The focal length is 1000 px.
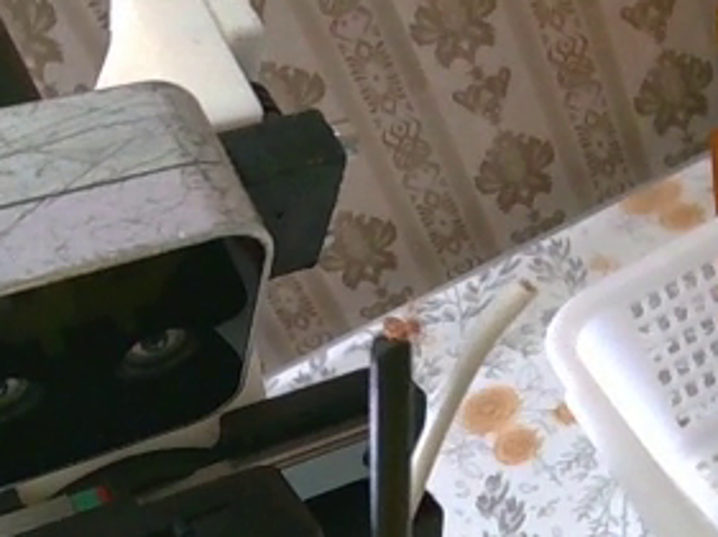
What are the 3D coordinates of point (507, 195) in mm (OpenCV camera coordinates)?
(121, -59, 817)

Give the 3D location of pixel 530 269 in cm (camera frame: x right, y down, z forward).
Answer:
(12.4, 0.1, 72.4)

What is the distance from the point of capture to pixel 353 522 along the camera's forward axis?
0.170m

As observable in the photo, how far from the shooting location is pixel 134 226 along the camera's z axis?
9.5 centimetres

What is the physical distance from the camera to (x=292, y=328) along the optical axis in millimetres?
837

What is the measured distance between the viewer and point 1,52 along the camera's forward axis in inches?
7.24

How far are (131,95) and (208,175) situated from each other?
0.041ft

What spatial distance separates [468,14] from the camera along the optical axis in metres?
0.740

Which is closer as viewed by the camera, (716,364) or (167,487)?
(167,487)

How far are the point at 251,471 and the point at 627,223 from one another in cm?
60.9

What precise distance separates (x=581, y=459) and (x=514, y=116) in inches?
12.53

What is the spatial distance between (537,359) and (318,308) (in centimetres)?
24.2

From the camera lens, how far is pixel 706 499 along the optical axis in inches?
19.65

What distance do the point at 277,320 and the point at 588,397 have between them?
16.56 inches

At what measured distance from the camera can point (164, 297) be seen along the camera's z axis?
105mm

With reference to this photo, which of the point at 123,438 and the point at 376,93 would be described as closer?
the point at 123,438

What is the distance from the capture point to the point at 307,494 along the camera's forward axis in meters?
0.163

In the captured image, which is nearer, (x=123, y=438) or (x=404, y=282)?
(x=123, y=438)

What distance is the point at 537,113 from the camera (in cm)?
78.9

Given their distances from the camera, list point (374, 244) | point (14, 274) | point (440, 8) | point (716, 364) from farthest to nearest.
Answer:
point (374, 244) > point (440, 8) > point (716, 364) > point (14, 274)

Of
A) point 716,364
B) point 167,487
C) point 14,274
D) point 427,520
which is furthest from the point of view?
point 716,364

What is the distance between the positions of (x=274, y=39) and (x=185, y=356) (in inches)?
24.78

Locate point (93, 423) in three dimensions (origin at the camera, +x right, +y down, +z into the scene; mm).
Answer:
(-32, 19, 120)
